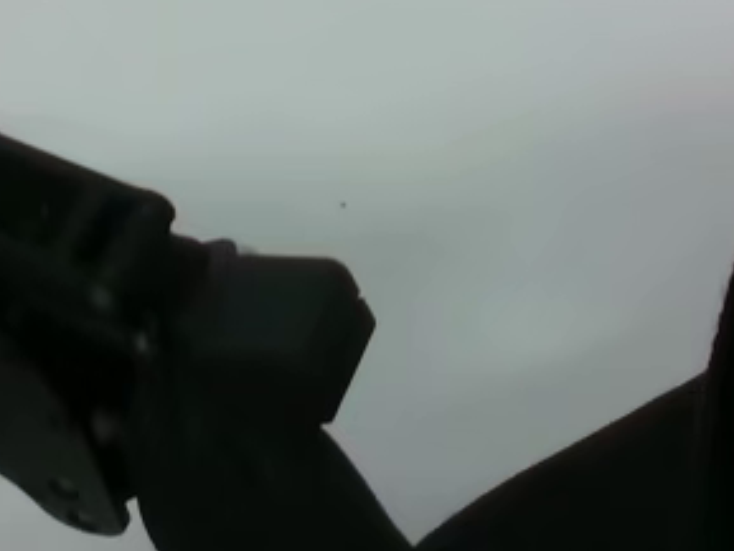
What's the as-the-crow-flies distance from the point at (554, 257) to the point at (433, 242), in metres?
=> That's roughly 0.033 metres.
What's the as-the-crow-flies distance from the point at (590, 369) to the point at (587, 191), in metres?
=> That's roughly 0.056 metres.
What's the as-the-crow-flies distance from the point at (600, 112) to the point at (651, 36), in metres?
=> That's roughly 0.032 metres.
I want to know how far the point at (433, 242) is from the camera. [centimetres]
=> 41.6 centimetres.
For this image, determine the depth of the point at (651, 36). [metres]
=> 0.447 metres from the camera.
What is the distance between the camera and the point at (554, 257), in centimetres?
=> It's about 40.7 centimetres away.
